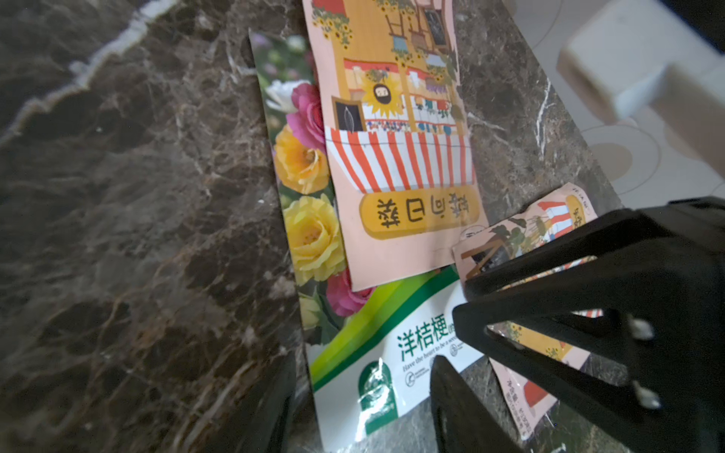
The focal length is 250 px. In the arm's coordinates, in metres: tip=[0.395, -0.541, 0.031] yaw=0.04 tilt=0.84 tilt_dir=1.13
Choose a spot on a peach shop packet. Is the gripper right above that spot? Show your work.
Peach shop packet: at (392, 176)
Going straight down, the gripper lands at: (342, 360)
Offset right in the image ≈ 0.025 m
Offset up in the image ≈ 0.083 m
Image right, in the arm's axes = (cos(yaw), sin(yaw)) = (cos(0.04), sin(0.04)) = (0.999, 0.040)
Image up, in the arm's axes = (-sin(yaw), cos(yaw)) = (-0.040, 0.999)
Move = offset right × image right + offset up × image up = 0.025 × (0.999, 0.040) + 0.083 × (-0.040, 0.999) = (0.022, 0.084) m
Goal = tip + move = (0.395, -0.541) + (0.022, 0.084) = (0.417, -0.457) m
Length of the move = √(0.022² + 0.084²) = 0.087 m
Lined up (within 0.02 m)? 0.087 ≥ 0.02, so no
